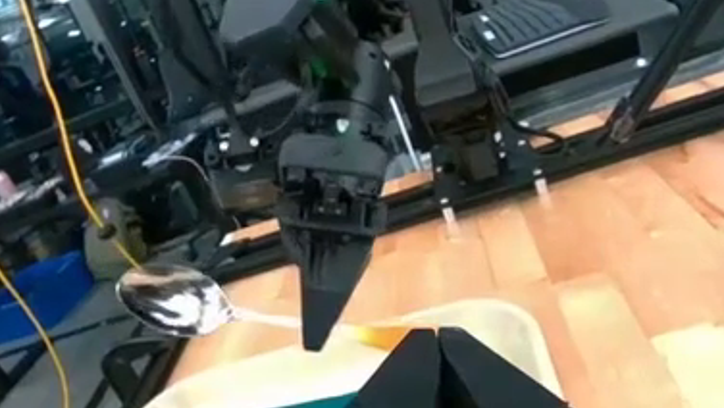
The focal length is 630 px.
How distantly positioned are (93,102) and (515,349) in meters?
3.608

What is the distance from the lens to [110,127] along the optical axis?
3.506 m

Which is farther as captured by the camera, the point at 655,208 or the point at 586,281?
the point at 655,208

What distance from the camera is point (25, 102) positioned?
362.1cm

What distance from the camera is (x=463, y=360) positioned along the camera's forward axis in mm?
91

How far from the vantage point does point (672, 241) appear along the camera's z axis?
0.529m

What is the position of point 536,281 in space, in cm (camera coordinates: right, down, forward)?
(15.4, 7.0, 54.7)

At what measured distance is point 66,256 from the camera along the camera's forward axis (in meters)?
3.610

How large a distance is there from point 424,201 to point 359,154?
0.435 meters

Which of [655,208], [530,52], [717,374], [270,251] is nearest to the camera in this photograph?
[717,374]

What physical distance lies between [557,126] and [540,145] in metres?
0.056

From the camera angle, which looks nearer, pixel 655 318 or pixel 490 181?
pixel 655 318

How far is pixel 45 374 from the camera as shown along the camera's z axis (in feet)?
9.625

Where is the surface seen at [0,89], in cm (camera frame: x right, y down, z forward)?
(-205.8, -64.8, 359.9)

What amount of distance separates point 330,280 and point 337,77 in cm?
12.9

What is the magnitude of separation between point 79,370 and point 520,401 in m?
3.148

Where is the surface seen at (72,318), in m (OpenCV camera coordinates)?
(-1.634, 0.648, 3.464)

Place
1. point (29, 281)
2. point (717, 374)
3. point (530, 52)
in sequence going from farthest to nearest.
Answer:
point (29, 281) > point (530, 52) > point (717, 374)

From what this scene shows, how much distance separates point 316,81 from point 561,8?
0.903 m

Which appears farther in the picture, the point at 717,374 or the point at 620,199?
the point at 620,199

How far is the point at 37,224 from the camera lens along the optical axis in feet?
7.420

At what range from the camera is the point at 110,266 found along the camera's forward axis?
357.8cm

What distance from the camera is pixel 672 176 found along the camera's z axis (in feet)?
2.081
